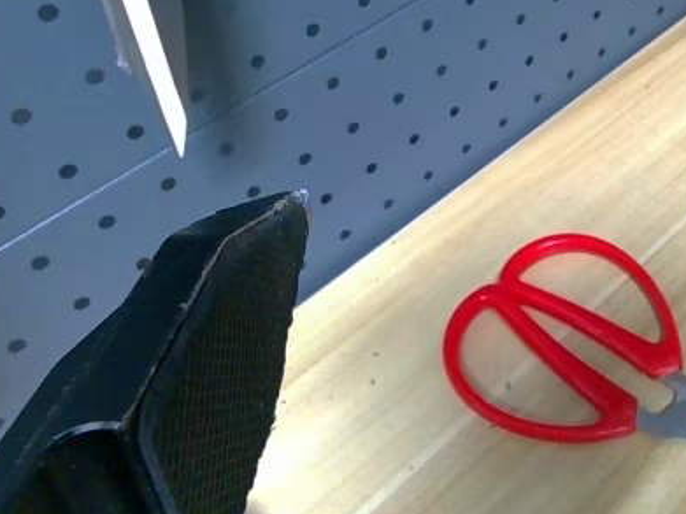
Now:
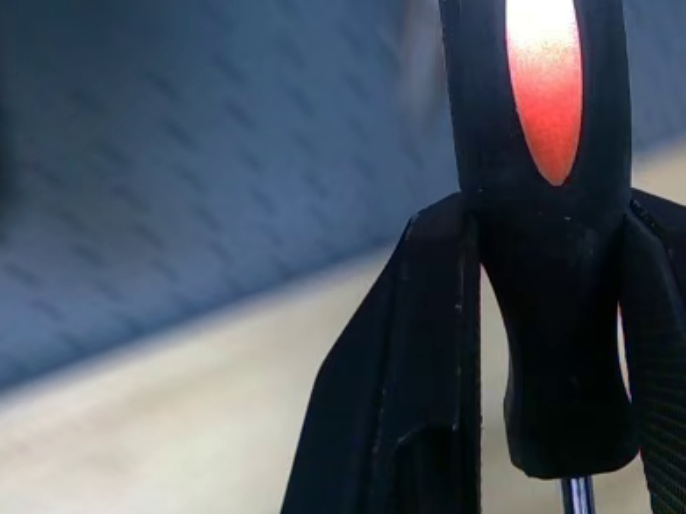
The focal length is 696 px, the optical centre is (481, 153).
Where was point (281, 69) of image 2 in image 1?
[28, 124]
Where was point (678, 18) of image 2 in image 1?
out of view
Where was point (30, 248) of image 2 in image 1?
out of view
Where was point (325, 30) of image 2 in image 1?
[62, 60]
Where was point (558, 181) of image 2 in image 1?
moved
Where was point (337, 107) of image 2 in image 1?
[131, 149]
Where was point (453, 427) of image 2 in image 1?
on the gripper
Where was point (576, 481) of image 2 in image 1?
moved
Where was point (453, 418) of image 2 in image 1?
on the gripper
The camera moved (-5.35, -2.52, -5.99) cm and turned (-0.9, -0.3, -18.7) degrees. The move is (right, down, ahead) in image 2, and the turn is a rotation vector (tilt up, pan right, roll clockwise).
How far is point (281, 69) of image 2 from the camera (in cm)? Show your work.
In image 1: (28, 124)
Lens distortion: too large to triangulate
Depth by eye ≈ 28.5 cm
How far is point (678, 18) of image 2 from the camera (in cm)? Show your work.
In image 1: out of view, so can't triangulate
Depth by eye ≈ 37.6 cm
